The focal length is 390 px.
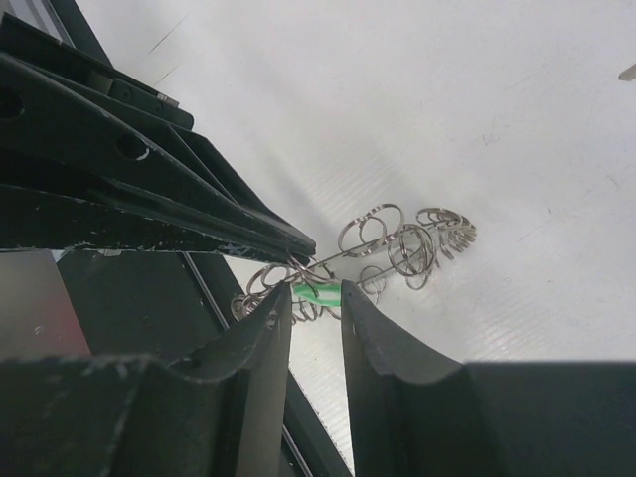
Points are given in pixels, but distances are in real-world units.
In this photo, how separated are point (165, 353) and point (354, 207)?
213 mm

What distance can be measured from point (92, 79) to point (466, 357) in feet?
0.873

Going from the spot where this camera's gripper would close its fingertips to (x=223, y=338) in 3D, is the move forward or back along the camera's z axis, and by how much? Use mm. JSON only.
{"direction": "back", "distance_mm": 59}

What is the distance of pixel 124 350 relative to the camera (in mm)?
362

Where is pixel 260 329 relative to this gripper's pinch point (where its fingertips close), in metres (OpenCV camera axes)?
(-0.013, 0.003, -0.054)

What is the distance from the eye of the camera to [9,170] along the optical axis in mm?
110

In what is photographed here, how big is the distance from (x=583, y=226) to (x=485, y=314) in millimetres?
88

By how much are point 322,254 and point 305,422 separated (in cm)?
13.3

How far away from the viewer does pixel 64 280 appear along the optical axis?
0.400m

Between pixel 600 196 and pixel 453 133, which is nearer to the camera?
pixel 600 196

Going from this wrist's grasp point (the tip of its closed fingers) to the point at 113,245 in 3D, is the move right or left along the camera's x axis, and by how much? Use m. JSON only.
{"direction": "left", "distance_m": 0.068}

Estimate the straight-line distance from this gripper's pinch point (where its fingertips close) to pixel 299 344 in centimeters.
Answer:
17.4

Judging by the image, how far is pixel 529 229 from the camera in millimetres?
269

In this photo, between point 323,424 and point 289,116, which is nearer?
point 323,424

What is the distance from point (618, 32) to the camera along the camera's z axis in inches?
10.61

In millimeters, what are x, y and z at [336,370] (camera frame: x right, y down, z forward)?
(13, 98, 299)

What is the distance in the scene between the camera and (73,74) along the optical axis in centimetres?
14.1

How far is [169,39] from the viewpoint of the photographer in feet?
1.347

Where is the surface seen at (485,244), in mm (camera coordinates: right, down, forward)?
(119, 1, 277)

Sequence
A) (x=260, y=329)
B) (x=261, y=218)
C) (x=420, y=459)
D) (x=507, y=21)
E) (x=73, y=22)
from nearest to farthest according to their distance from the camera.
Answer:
(x=420, y=459) < (x=260, y=329) < (x=261, y=218) < (x=507, y=21) < (x=73, y=22)

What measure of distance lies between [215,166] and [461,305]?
196 mm

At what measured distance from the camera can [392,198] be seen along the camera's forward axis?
304 millimetres

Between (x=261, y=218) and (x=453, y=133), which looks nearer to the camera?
(x=261, y=218)

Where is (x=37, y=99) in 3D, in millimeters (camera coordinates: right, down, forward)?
(-73, -37, 100)

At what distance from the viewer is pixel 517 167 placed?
0.278 m

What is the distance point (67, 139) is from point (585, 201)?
0.965ft

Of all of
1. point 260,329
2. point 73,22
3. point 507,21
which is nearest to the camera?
point 260,329
